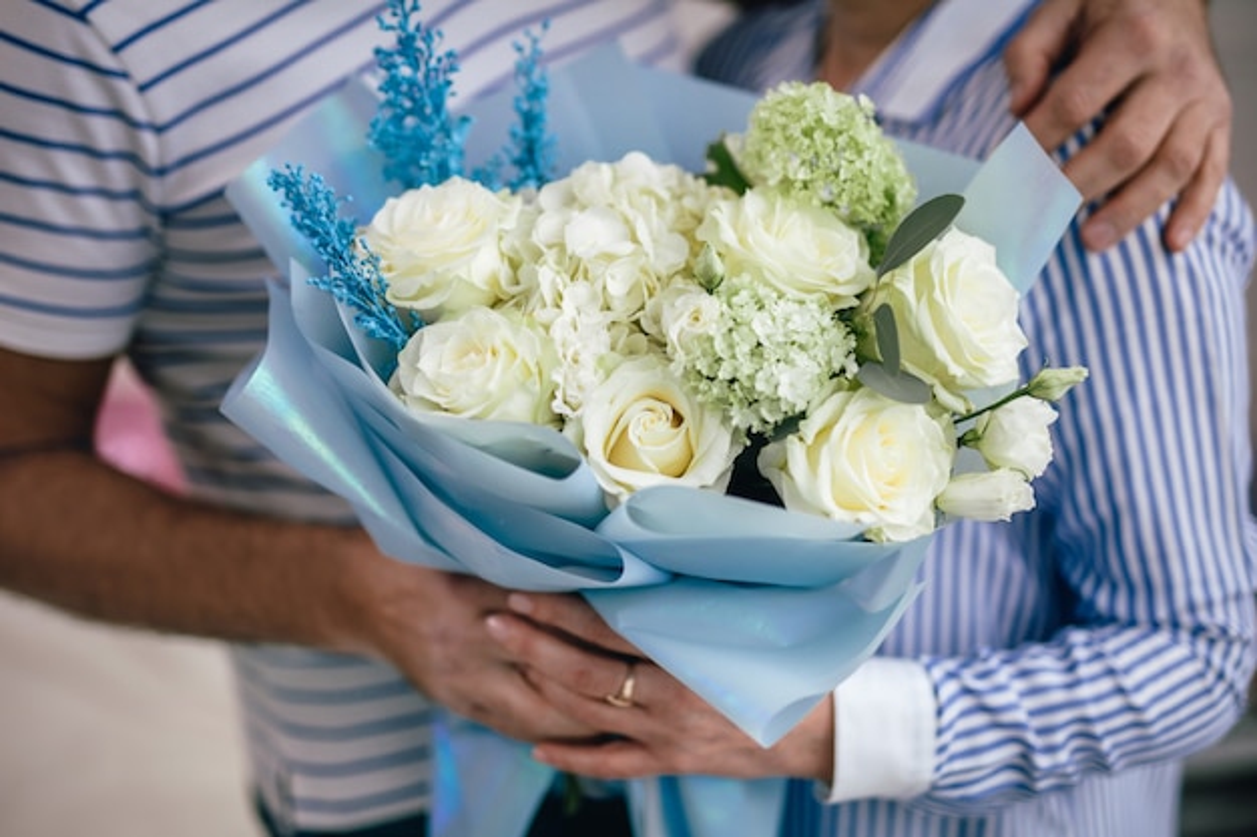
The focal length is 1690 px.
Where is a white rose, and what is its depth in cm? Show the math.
Position in the image: (864, 464)
Edge pixels: (760, 456), (950, 470)
Size in the image = sqrt((950 - 760)^2 + (470 - 456)^2) = 191 px
Actual size: about 8.1 cm
Depth = focal length * actual size / size in the image = 1690 * 8.1 / 191 = 71.7 cm
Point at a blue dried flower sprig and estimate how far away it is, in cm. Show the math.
Position in the image: (342, 255)
Edge pixels: (286, 167), (400, 348)
Size in the image = sqrt((400 - 286)^2 + (348 - 167)^2) = 214 px
Actual size: about 9.6 cm
Depth = focal length * actual size / size in the image = 1690 * 9.6 / 214 = 75.8 cm
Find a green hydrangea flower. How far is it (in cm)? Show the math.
Position in the image: (828, 157)
Edge pixels: (756, 105), (906, 213)
Size in the image = sqrt((906 - 756)^2 + (213 - 105)^2) = 185 px
Actual size: about 8.4 cm
Depth = focal length * actual size / size in the image = 1690 * 8.4 / 185 = 76.7 cm
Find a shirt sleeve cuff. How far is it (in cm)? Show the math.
Position in the image: (882, 733)
Edge pixels: (868, 797), (900, 661)
Size in the image = sqrt((900 - 868)^2 + (797 - 661)^2) = 140 px
Actual size: about 7.4 cm
Depth = focal length * actual size / size in the image = 1690 * 7.4 / 140 = 89.3 cm
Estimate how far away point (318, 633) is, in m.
0.975
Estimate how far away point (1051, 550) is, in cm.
96.2
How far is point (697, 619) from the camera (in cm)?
77.3
